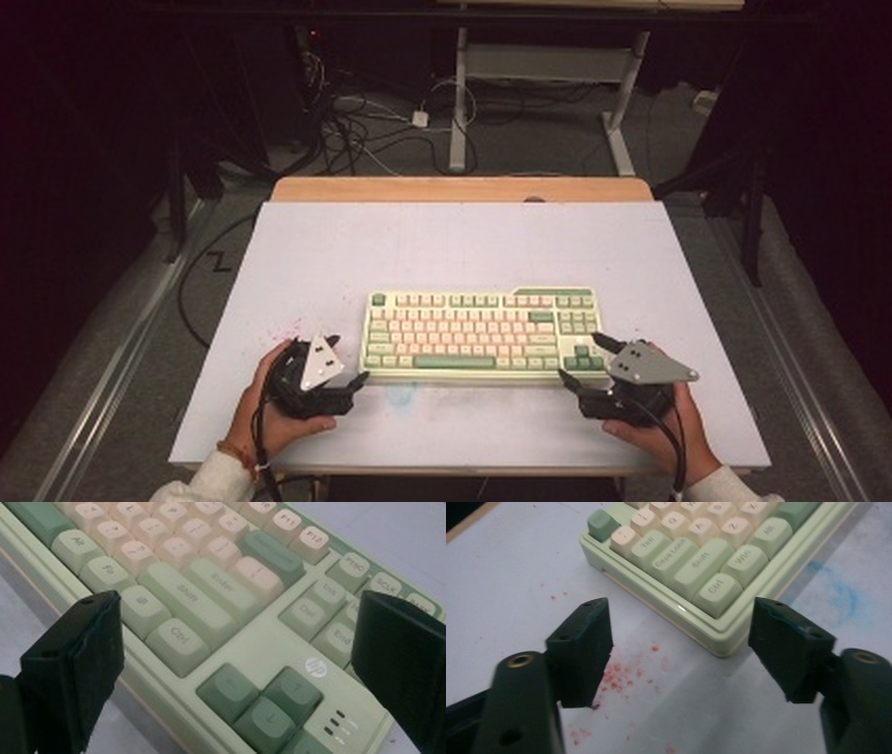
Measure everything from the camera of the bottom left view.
(1) Which one is more in the foreground, the surface at [35, 581] or the arrow keys at [271, 717]? Reply in plain English.
Solution: The arrow keys at [271, 717] is nearer the lens.
(2) How far away from the viewer does the surface at [178, 569] sit? No need to be exact. Reply in plain English.
Solution: 17 centimetres or so.
(3) Is the surface at [4, 601] located more distant from the camera compared to the surface at [229, 701]? Yes or no?
Solution: Yes
